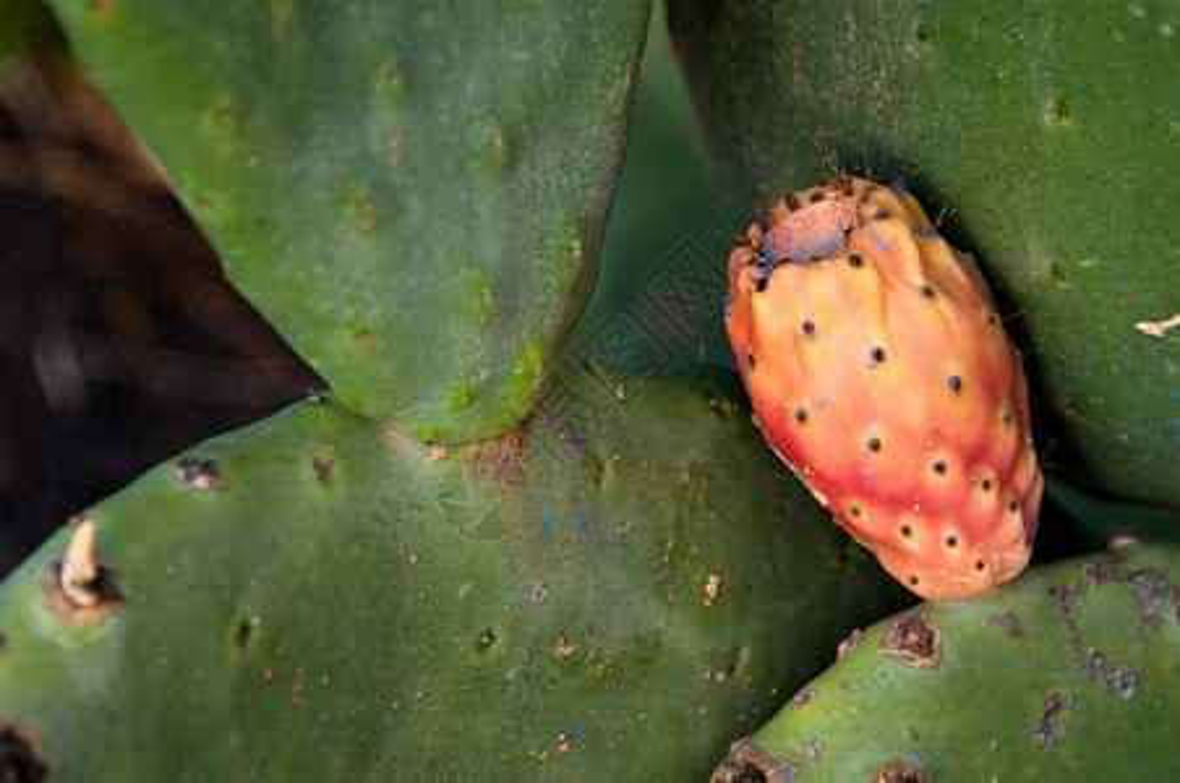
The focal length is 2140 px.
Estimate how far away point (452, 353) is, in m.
0.325
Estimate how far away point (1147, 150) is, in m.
0.333
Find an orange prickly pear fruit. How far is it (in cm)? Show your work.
Position in the image: (888, 384)
Endpoints: (789, 197), (993, 583)
Size in the image = sqrt((993 - 789)**2 + (583 - 197)**2) = 437 px
True size ~ 7.0 cm
Distance = focal length * true size / size in the image = 2140 * 7.0 / 437 = 34.3 cm
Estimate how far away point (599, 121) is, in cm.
33.5
